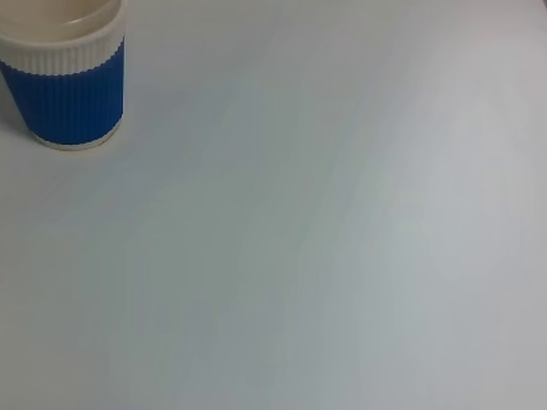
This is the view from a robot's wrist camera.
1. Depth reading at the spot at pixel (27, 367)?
Measured from the camera, the spot at pixel (27, 367) is 0.376 meters away.
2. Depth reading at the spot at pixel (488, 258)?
Measured from the camera, the spot at pixel (488, 258) is 0.445 meters away.
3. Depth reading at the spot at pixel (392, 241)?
Measured from the camera, the spot at pixel (392, 241) is 0.446 meters away.
